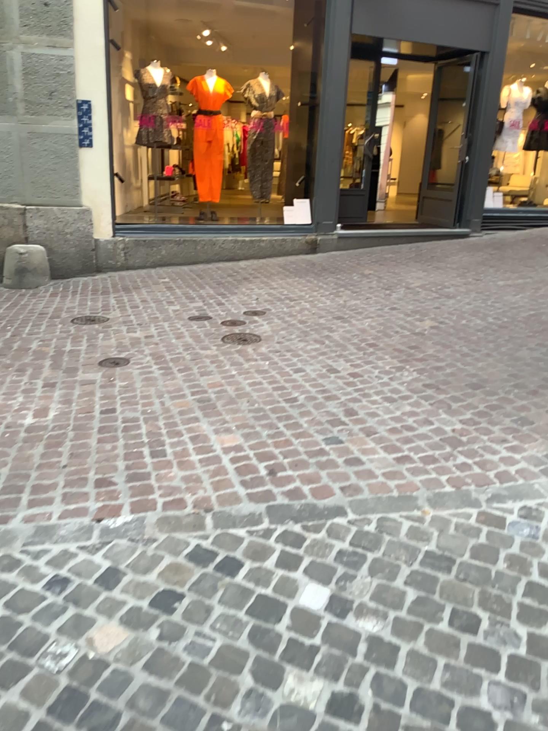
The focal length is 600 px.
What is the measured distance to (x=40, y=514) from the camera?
7.29ft

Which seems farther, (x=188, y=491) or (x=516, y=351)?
(x=516, y=351)

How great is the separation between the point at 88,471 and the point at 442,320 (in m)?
3.09

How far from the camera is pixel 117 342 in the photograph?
4.29 metres

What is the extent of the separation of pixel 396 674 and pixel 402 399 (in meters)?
1.79

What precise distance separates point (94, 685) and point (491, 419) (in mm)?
2167

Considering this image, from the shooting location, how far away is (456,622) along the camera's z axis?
1.74 meters

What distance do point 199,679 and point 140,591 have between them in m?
0.38

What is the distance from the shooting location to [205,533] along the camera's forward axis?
2113 mm

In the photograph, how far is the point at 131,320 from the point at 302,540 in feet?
10.5

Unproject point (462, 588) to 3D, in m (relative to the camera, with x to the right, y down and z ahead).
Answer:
(0.59, 0.71, 1.87)

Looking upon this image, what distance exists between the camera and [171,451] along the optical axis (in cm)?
270

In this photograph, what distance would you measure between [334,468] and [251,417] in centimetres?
64

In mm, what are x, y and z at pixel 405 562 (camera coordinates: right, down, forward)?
(434, 672, 1980)

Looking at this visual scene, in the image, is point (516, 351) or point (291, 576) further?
point (516, 351)

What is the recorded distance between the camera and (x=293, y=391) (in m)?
3.36

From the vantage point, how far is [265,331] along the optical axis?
14.7ft

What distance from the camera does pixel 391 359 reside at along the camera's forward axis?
3.83m

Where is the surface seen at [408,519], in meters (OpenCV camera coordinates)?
(0.49, 0.59, 2.20)

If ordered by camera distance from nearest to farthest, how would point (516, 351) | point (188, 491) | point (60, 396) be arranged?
point (188, 491) → point (60, 396) → point (516, 351)

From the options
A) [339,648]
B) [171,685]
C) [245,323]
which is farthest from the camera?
[245,323]

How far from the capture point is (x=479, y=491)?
2.38m
